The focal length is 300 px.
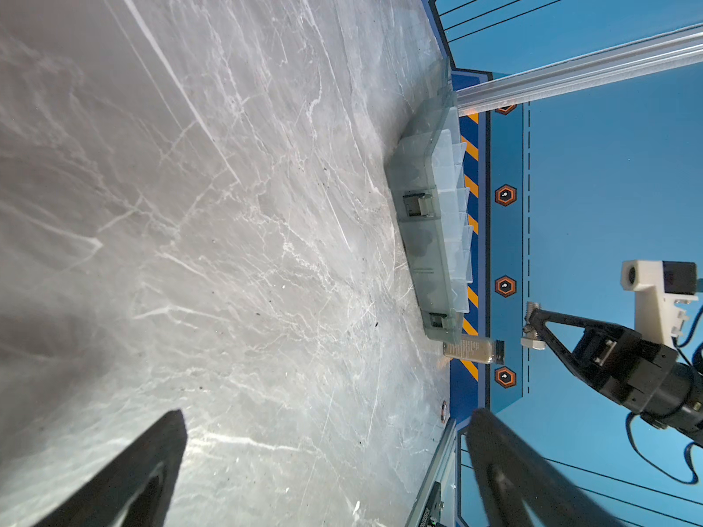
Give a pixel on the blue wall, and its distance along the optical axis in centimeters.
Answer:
(647,182), 60.8 centimeters

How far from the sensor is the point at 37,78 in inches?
3.17

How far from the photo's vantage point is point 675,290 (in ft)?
1.05

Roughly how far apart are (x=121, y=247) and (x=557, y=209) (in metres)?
0.78

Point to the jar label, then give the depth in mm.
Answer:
(472,350), 602 mm

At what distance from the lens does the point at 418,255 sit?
1.262ft

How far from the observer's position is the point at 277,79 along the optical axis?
0.571 ft

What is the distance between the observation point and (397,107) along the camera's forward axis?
0.36m

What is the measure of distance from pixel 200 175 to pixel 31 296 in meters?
0.07

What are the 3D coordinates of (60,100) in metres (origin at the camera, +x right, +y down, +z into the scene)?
(-0.092, -0.048, 0.086)

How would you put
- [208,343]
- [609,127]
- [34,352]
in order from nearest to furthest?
[34,352] → [208,343] → [609,127]

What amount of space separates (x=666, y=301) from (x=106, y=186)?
460mm

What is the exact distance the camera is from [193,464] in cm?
13.0

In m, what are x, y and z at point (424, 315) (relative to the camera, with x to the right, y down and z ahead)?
(0.107, 0.073, 0.458)

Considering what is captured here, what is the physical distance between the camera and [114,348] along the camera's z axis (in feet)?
0.33

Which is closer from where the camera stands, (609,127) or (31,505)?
(31,505)

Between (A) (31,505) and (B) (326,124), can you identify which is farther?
(B) (326,124)

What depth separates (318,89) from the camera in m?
0.21

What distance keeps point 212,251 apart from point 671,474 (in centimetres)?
89.2
